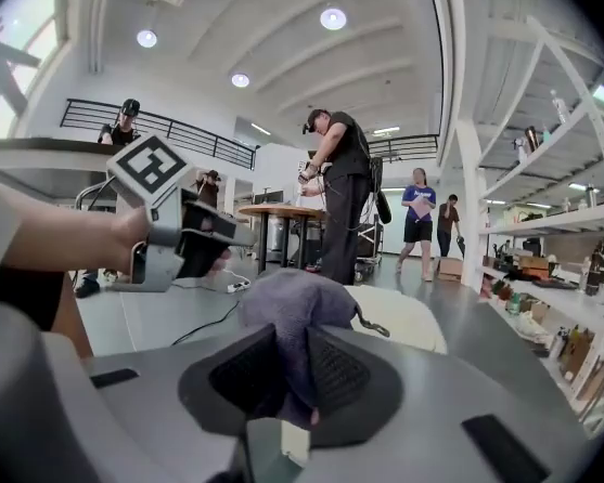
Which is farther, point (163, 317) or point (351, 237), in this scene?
point (351, 237)

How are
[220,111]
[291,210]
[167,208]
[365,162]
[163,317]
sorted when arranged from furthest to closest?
[220,111], [291,210], [365,162], [163,317], [167,208]

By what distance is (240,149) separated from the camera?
542.5cm

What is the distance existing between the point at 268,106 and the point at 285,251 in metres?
6.979

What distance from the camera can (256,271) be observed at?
2.103 metres

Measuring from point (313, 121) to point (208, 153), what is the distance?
15.635ft

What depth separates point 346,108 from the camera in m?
5.432

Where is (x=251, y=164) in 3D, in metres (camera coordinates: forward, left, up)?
(5.802, 1.932, 3.011)

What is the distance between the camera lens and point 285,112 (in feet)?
19.646

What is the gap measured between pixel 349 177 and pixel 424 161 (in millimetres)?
4457

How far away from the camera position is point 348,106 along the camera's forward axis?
17.409ft

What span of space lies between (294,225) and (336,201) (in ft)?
4.359

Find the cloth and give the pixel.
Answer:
(294, 296)

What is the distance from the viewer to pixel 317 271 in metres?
2.279

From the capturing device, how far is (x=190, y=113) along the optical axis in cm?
377.4

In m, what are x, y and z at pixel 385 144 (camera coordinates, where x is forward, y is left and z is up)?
(4.502, -2.671, 3.055)

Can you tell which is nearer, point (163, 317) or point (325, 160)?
point (163, 317)

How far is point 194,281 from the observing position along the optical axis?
1.430 m
